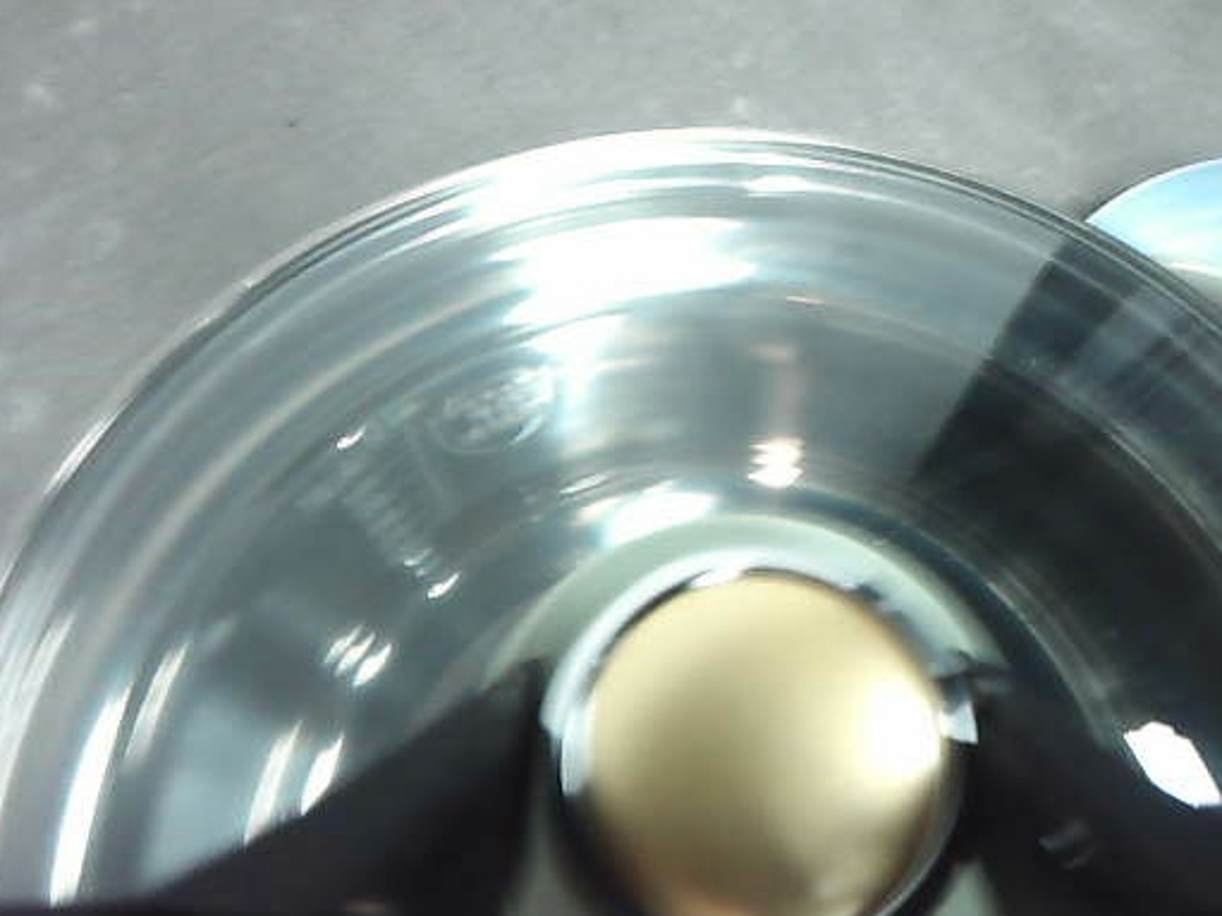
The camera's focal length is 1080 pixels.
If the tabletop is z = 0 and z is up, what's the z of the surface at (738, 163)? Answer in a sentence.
It's 0.162 m up.
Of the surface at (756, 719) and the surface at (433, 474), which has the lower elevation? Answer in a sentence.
It's the surface at (433, 474).
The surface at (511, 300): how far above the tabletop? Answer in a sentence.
Its height is 0.151 m.
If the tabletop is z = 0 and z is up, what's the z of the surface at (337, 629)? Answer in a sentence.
Its height is 0.124 m.
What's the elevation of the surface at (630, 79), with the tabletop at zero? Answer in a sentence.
It's 0.000 m up.
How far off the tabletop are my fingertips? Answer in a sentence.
The drop is 0.176 m.
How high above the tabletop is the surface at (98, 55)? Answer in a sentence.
It's 0.000 m up.
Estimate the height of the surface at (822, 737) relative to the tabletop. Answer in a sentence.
Its height is 0.202 m.
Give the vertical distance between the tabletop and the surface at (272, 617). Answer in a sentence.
Its height is 0.132 m.
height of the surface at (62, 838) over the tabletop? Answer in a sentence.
Its height is 0.140 m.
